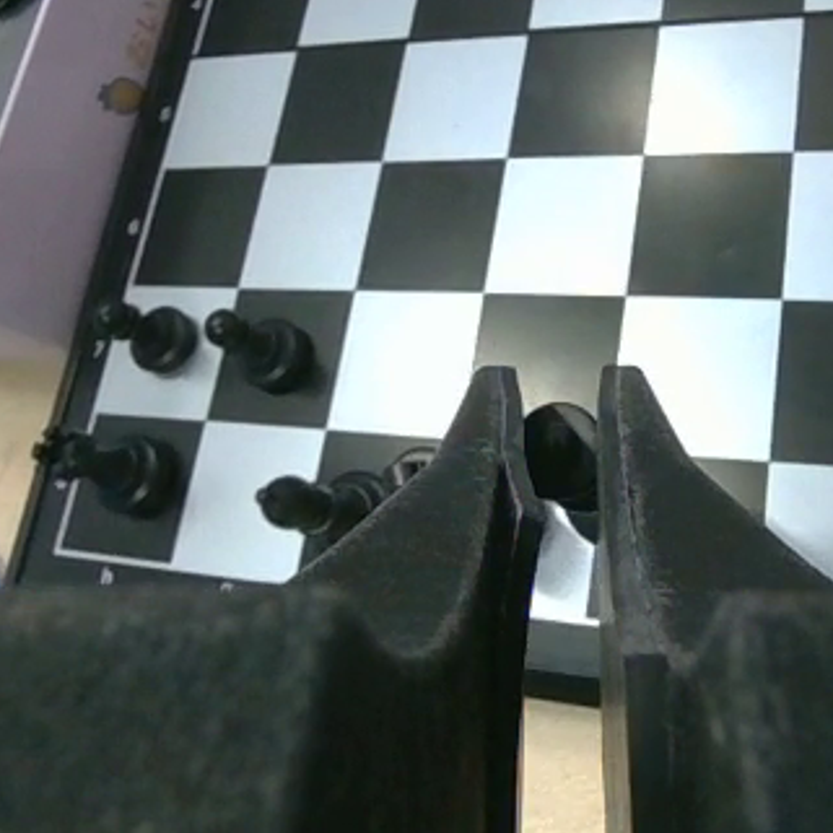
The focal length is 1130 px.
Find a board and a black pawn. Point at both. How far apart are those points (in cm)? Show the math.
Board: pixel (803, 76), depth ~ 23.4 cm
Black pawn: pixel (276, 354), depth ~ 24.4 cm
Gap across the image ~ 12.6 cm
Depth gap = 24.4 - 23.4 = 1.0 cm
Straight-line distance = sqrt(gap across the image**2 + depth gap**2) = sqrt(12.6**2 + 1.0**2) = 12.6 cm
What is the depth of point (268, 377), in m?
0.244
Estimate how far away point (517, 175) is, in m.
0.247
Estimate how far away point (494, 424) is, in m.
0.118
